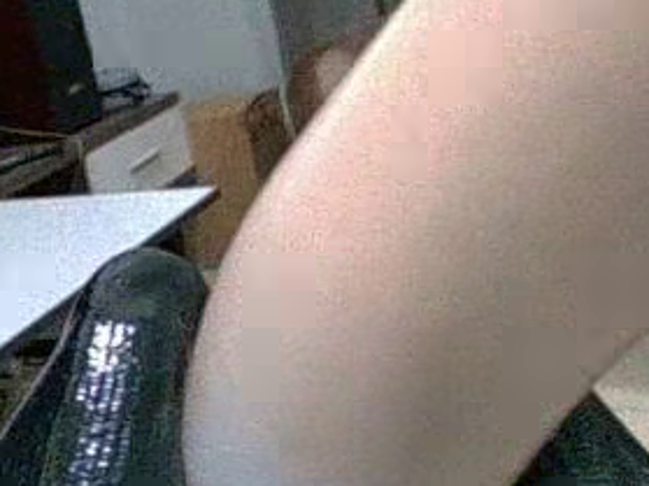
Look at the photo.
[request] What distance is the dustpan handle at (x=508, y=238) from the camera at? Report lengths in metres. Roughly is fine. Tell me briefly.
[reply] The dustpan handle at (x=508, y=238) sits 0.06 metres from the camera.
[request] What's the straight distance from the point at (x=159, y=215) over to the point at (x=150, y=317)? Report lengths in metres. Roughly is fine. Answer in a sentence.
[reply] Going straight from the point at (x=159, y=215) to the point at (x=150, y=317) covers 0.98 metres.
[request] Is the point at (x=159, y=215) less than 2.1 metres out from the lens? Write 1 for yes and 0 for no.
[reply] 1
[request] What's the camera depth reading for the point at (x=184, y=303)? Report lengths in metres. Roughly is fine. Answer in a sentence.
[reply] Along the camera's viewing axis, the point at (x=184, y=303) is 0.08 metres out.
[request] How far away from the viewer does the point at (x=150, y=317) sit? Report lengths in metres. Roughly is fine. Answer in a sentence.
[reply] Measured from the camera, the point at (x=150, y=317) is 0.07 metres away.
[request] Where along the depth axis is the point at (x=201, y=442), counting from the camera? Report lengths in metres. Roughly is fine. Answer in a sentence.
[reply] From the viewpoint of this photo, the point at (x=201, y=442) is 0.06 metres away.
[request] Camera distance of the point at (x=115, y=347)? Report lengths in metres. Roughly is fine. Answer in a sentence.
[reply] From the look of it, the point at (x=115, y=347) is 0.07 metres from the camera.
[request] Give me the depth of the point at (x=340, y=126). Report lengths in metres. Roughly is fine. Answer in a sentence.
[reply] The point at (x=340, y=126) has a depth from the camera of 0.06 metres.
